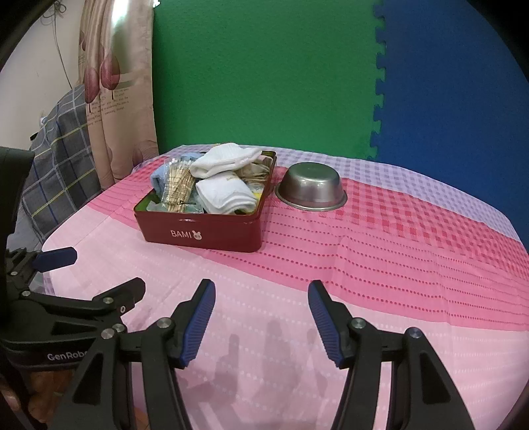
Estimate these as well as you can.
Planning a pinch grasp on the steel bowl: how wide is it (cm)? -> 10.8 centimeters.
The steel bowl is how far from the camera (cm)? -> 29.9 centimeters.
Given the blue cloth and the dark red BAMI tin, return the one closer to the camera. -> The dark red BAMI tin.
